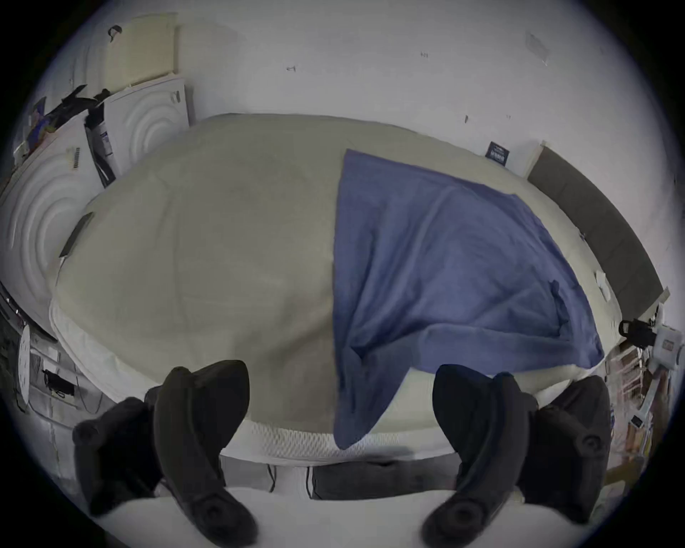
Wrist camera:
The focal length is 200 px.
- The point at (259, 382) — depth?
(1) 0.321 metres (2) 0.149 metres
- 2
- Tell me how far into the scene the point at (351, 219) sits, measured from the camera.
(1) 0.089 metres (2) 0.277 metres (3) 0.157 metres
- 2
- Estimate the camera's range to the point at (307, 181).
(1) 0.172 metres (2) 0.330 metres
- 2
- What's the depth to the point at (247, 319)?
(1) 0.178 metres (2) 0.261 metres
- 1
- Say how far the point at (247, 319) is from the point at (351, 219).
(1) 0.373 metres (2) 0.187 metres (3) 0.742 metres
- 2
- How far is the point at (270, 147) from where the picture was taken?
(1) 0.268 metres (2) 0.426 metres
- 2
